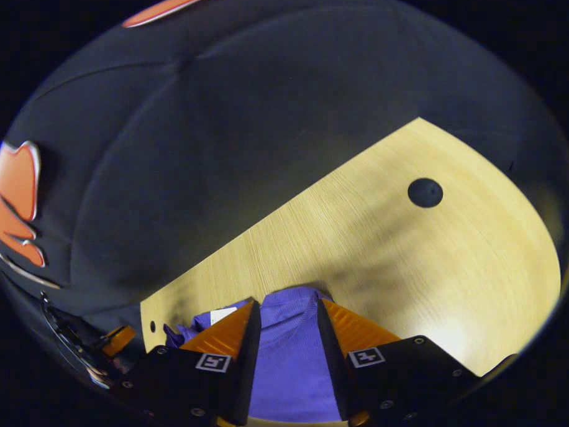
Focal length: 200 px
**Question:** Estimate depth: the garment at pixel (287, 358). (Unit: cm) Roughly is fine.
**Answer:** Approximately 20 cm.

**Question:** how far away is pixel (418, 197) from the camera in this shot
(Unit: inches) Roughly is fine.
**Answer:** Approximately 10 in.

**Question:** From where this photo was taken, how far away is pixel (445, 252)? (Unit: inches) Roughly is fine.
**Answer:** Approximately 8 in.

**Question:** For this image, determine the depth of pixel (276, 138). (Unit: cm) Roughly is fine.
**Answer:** Approximately 23 cm.

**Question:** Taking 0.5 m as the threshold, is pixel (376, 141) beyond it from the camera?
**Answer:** No.

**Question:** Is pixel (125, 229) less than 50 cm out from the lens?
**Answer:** Yes.

